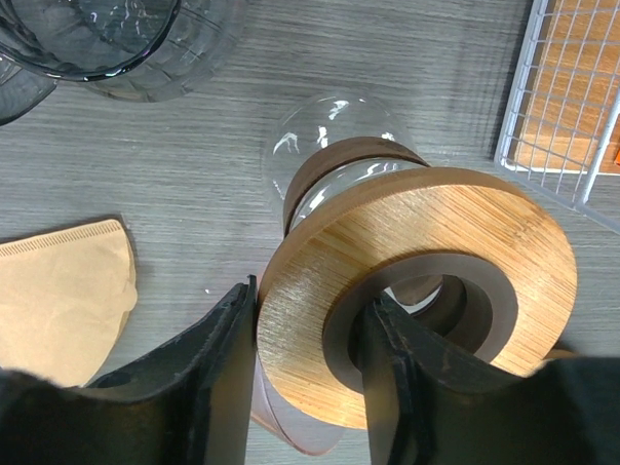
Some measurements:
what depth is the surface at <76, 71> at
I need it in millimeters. 151mm
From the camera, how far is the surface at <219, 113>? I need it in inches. 9.7in
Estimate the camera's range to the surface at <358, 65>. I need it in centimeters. 24.2cm
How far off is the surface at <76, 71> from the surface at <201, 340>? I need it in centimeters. 11.1cm
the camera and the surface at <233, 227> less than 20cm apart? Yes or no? no
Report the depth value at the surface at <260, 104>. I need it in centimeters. 24.6cm
